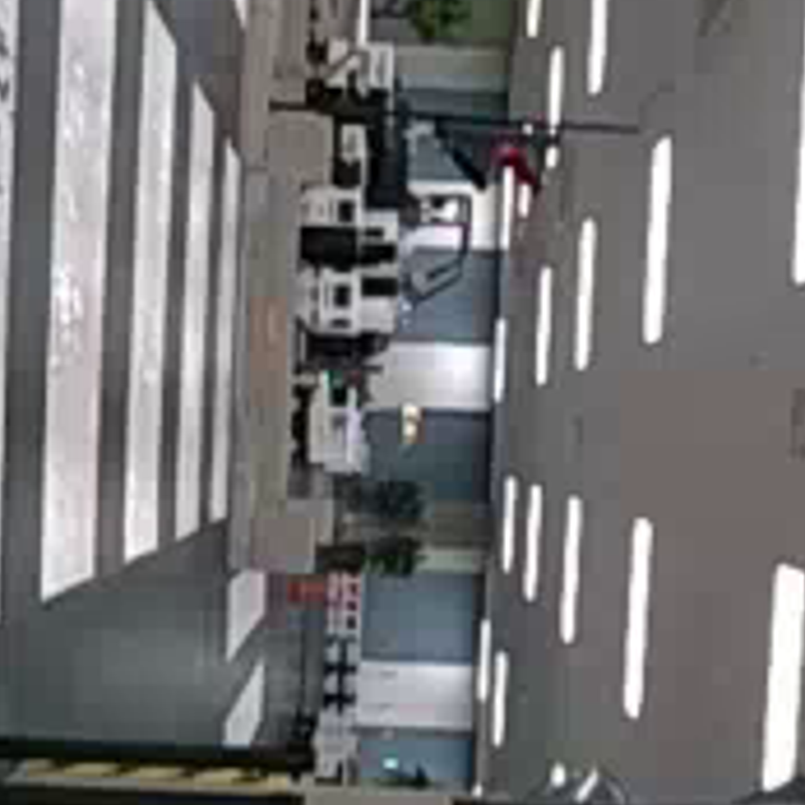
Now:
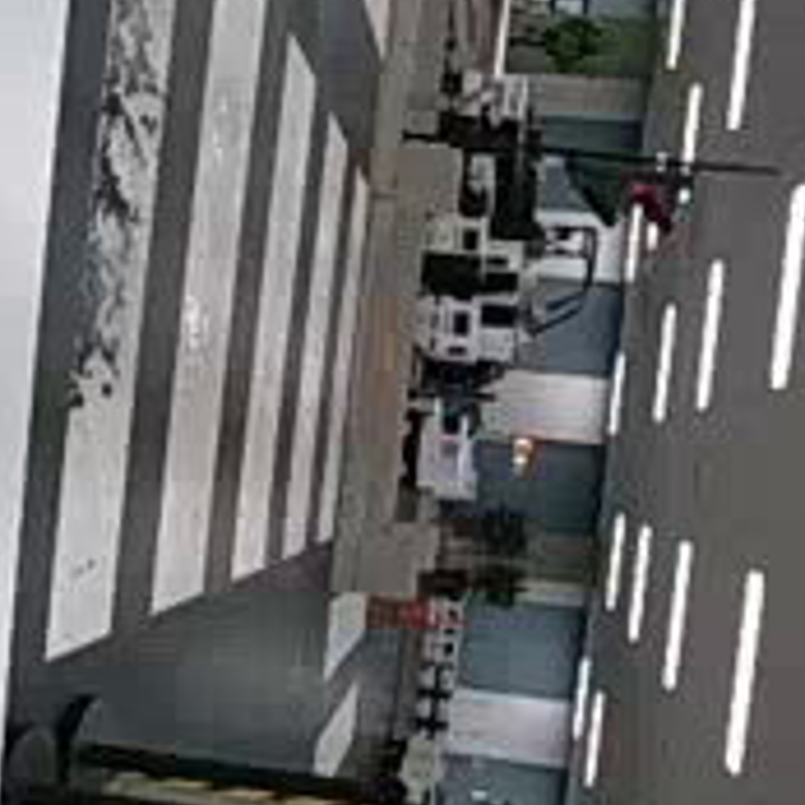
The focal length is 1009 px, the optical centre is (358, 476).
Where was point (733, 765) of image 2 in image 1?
[632, 708]
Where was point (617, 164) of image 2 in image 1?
[486, 127]
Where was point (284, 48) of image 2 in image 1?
[141, 12]
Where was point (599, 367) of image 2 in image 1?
[481, 334]
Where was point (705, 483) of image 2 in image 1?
[586, 436]
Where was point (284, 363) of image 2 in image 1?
[163, 338]
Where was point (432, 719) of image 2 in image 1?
[340, 694]
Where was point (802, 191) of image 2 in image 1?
[663, 147]
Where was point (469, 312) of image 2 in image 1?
[349, 284]
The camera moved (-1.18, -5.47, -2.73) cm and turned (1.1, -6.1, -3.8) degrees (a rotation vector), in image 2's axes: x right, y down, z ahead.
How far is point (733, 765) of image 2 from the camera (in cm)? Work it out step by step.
Same point in image 1: (632, 708)
Lens distortion: small
Corrected for the turn = (632, 708) rotated by (-1.1, 6.1, 3.8) degrees = (735, 759)
Shift in y = 759 - 765 = -6 px, too small to triangulate
Depth ~ 614.4 cm
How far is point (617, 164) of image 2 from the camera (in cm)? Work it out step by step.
Same point in image 1: (486, 127)
Lens distortion: small
Corrected for the turn = (486, 127) rotated by (-1.1, 6.1, 3.8) degrees = (619, 155)
Shift in y = 155 - 164 = -9 px, too small to triangulate
Depth ~ 630.4 cm
